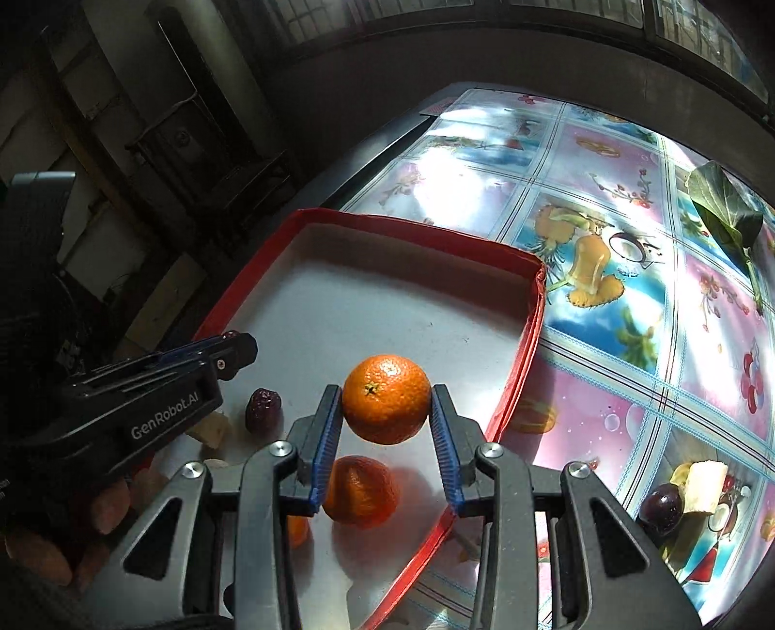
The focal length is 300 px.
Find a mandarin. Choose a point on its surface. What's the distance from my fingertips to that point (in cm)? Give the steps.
Where the fingertips would meet: pixel (386, 401), depth ~ 12.9 cm
Mandarin: pixel (386, 394), depth ~ 10.6 cm
Ahead = object depth - fingertip depth = 10.6 - 12.9 = -2.3 cm
Right of the fingertips ~ 0.0 cm
Down from the fingertips ~ -0.9 cm
Distance = sqrt(ahead**2 + right**2 + down**2) = sqrt((-2.3)**2 + 0.0**2 + (-0.9)**2) = 2.5 cm
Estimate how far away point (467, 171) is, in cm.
25.2
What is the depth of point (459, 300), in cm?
17.8
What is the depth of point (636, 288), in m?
0.147
